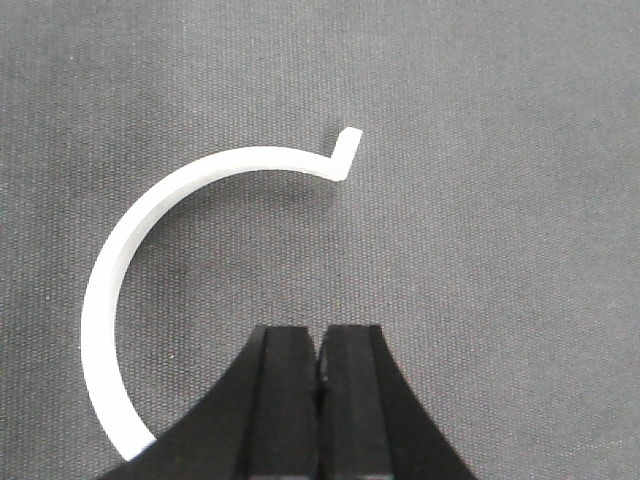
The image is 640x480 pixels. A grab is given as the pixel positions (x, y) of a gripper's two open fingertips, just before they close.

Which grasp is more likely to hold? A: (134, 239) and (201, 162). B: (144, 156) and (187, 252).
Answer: B

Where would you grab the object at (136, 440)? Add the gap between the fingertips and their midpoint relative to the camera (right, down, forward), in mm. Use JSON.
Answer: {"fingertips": [[125, 187], [186, 234]], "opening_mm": 35, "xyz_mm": [-71, -3, 231]}

